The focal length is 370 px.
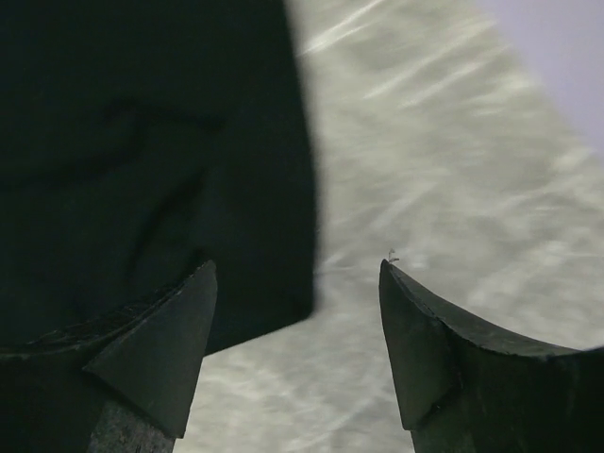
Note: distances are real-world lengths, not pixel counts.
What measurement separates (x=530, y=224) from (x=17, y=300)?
1.111 ft

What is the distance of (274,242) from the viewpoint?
234mm

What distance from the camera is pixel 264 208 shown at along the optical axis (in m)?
0.227

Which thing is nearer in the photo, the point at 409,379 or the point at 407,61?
the point at 409,379

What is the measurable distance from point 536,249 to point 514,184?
5.5cm

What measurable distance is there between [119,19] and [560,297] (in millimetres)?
352

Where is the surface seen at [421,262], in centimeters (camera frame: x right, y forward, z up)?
(7.8, 25.9, -2.7)

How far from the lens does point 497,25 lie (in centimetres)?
23.4

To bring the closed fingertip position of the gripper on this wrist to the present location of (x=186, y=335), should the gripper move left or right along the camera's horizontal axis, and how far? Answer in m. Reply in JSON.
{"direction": "left", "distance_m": 0.032}

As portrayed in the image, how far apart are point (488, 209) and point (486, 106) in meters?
0.070

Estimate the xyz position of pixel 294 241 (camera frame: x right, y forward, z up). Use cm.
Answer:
(-0.9, 23.7, -1.1)

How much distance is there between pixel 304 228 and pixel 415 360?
147 millimetres

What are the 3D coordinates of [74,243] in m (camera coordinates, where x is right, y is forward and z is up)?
(-0.135, 0.211, -0.011)

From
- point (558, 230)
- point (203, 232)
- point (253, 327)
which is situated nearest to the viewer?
point (203, 232)

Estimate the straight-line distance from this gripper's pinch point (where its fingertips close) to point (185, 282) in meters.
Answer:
0.047

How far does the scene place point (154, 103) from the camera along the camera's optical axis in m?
0.201

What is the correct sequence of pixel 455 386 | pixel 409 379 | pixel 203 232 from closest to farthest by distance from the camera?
pixel 455 386 → pixel 409 379 → pixel 203 232

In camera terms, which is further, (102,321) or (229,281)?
(229,281)

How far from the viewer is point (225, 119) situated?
0.689 feet

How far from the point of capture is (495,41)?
0.777 ft

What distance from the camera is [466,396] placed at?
65 millimetres

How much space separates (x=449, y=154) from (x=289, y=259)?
0.416ft

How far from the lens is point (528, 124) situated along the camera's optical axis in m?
0.253

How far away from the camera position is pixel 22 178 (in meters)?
0.198

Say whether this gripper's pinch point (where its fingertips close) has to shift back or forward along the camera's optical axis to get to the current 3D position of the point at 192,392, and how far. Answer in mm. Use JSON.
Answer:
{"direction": "back", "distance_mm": 28}

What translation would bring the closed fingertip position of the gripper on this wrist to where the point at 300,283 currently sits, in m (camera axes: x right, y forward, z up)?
(0.000, 0.095, -0.020)

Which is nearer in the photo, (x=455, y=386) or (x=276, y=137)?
(x=455, y=386)
